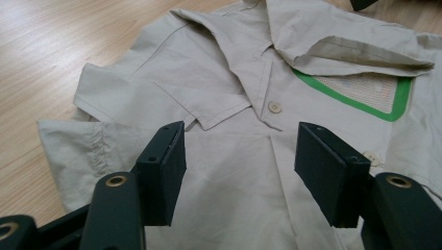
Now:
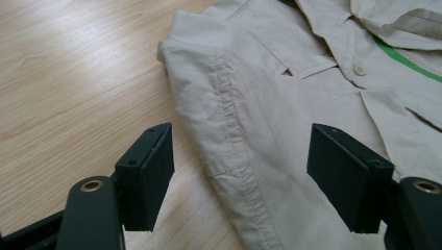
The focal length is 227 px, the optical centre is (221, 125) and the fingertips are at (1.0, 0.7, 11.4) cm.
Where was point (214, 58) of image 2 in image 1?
[90, 137]
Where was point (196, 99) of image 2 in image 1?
[72, 186]
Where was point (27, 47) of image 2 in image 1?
out of view
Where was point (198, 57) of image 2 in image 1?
[74, 137]
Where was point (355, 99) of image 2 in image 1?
[266, 143]
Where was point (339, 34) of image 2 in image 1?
[255, 69]
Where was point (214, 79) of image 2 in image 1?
[91, 160]
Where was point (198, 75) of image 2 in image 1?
[75, 157]
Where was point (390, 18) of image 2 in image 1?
[304, 48]
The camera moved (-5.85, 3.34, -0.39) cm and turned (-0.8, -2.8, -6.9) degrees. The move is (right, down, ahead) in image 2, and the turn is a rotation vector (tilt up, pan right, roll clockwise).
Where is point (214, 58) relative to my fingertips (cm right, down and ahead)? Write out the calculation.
In image 1: (90, 137)
Lens distortion: small
Corrected for the turn = (90, 137) rotated by (0.8, 2.8, 6.9) degrees = (104, 119)
Shift in x = 104 - 214 = -110 px
Pixels from centre = 104 - 221 = -117 px
Depth = (focal length * move right - pixels from centre * move ahead) / shift = (227 * (-5.85) - (-117) * (-0.39)) / (-110) = (-1327.95 - 45.63) / (-110) = -1373.58 / (-110) = 12.5 cm
Right of the camera = (x - centre x) * depth / focal length = (214 - 221) * 12.5 / 227 = -0.4 cm
Down from the camera = (y - centre y) * depth / focal length = (58 - 125) * 12.5 / 227 = -3.7 cm
Offset = (right, down, depth) - fingertips = (-0.4, -3.7, 12.5) - (1.0, 0.7, 11.4) = (-1.4, -4.4, 1.1) cm
Would the fingertips close on that exact spot? no
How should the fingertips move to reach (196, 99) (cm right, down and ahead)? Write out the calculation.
In image 1: (72, 186)
Lens distortion: small
Corrected for the turn = (72, 186) rotated by (0.8, 2.8, 6.9) degrees = (82, 164)
Shift in x = 82 - 196 = -114 px
Pixels from centre = 82 - 221 = -139 px
Depth = (focal length * move right - pixels from centre * move ahead) / shift = (227 * (-5.85) - (-139) * (-0.39)) / (-114) = (-1327.95 - 54.21) / (-114) = -1382.16 / (-114) = 12.1 cm
Right of the camera = (x - centre x) * depth / focal length = (196 - 221) * 12.1 / 227 = -1.3 cm
Down from the camera = (y - centre y) * depth / focal length = (99 - 125) * 12.1 / 227 = -1.4 cm
Offset = (right, down, depth) - fingertips = (-1.3, -1.4, 12.1) - (1.0, 0.7, 11.4) = (-2.3, -2.1, 0.7) cm
Would the fingertips close on that exact spot? maybe
